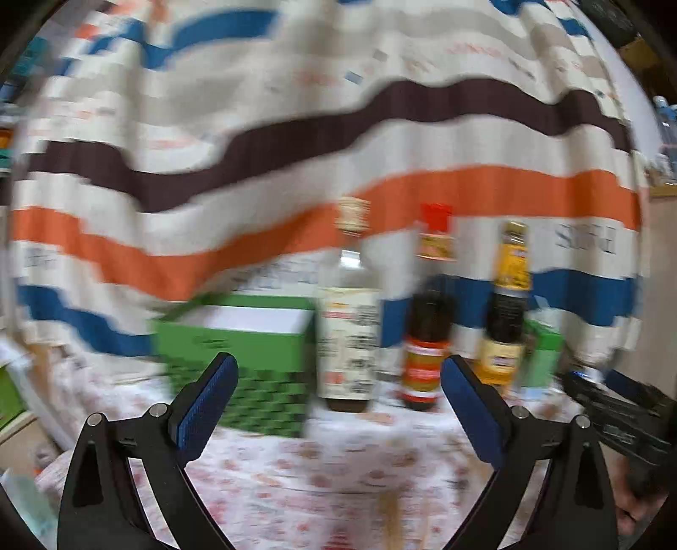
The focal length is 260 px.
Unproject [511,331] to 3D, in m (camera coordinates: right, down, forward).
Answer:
(0.213, 0.059, 0.262)

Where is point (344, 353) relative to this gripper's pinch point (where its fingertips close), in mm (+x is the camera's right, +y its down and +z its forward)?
(8, 45, 155)

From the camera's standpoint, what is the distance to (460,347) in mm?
320

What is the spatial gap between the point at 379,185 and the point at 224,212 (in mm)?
184

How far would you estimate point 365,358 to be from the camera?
285mm

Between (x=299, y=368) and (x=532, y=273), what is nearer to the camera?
(x=299, y=368)

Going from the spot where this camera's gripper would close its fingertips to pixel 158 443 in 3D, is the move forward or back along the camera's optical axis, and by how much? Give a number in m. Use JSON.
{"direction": "back", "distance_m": 0.082}

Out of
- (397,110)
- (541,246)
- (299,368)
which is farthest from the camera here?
(541,246)

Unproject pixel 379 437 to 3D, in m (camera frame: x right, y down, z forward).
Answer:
(0.052, 0.187, 0.271)

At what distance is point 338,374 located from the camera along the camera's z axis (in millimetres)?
292

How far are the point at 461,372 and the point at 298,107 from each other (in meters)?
0.31

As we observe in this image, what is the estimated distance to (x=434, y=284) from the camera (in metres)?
0.28

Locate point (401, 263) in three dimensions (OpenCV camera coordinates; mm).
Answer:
(75, -22, 296)

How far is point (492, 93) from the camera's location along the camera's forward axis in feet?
0.73

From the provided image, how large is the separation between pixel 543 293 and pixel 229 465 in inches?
21.01

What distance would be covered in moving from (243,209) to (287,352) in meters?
0.17

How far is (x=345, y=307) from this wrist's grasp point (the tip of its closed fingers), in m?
0.15

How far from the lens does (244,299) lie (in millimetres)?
351

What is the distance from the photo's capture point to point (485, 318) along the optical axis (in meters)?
0.29

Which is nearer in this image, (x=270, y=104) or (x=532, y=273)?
(x=270, y=104)

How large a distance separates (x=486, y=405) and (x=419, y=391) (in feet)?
0.82

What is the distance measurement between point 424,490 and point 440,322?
269 mm

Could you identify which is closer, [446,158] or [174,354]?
[174,354]

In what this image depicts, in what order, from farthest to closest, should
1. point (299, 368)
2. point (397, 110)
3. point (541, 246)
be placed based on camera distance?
point (541, 246) > point (397, 110) > point (299, 368)

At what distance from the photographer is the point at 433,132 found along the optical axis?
0.922ft

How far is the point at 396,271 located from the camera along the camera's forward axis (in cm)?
29.9

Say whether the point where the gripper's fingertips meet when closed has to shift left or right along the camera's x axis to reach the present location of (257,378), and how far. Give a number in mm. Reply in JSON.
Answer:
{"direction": "left", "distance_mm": 79}
